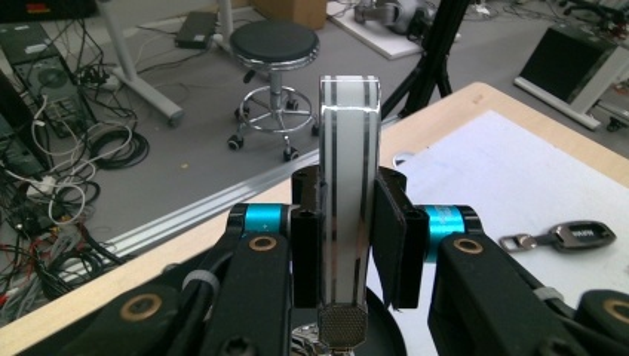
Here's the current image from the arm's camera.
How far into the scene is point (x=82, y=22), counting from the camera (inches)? Around 74.0 in.
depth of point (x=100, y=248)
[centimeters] Around 99.6 cm.
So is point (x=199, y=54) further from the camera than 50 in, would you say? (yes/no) Yes.
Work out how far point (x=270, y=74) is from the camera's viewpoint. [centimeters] Around 126.7 cm.
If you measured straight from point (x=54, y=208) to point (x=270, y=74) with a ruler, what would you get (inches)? Around 35.1 in.
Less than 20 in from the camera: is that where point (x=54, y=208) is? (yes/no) No.
